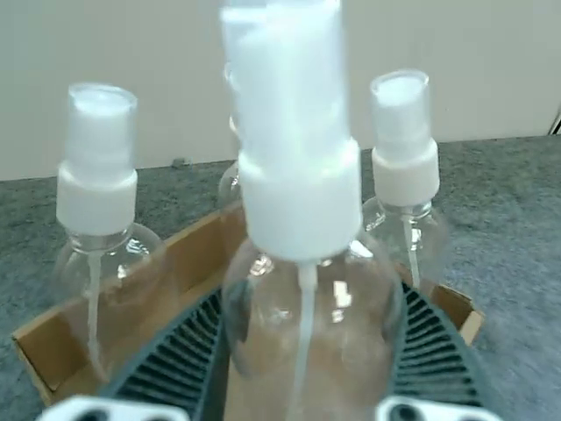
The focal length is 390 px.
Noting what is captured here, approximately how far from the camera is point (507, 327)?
22.5cm

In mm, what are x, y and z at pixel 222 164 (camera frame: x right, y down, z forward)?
(-64, -44, 368)

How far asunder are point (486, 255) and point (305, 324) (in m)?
0.230

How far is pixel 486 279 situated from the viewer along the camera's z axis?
254 mm

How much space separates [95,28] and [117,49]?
0.77 inches

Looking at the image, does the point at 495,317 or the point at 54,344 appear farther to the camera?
the point at 495,317

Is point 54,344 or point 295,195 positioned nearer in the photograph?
point 295,195

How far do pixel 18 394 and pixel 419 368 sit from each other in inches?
8.03

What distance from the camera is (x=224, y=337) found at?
3.72 inches

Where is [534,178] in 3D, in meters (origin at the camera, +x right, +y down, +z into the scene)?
(0.213, -0.029, 0.348)

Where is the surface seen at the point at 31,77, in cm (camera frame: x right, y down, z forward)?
(-20.2, -10.4, 30.7)

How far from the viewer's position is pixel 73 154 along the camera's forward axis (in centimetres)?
11.5

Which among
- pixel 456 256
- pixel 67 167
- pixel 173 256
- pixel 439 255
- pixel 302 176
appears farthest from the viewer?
pixel 456 256

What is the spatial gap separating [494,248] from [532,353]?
8.3cm

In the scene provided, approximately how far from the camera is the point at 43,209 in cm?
31.4

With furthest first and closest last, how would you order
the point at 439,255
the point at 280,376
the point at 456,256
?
the point at 456,256
the point at 439,255
the point at 280,376

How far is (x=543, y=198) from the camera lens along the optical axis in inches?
12.78

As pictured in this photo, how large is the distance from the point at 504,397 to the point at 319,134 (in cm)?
19.1

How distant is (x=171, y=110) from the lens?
1.117 feet

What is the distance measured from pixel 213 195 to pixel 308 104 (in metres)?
0.272

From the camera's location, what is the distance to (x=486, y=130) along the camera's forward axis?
40.9 centimetres

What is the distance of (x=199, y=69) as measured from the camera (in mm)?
324

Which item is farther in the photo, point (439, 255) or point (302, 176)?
point (439, 255)
